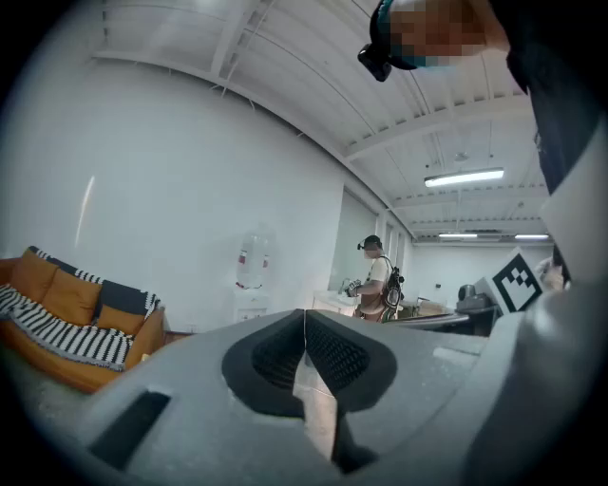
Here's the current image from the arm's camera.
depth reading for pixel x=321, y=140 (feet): 5.5
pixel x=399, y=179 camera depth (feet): 7.9
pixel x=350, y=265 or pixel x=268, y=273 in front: pixel x=268, y=273
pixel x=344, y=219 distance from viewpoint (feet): 8.0
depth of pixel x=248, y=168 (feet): 4.2
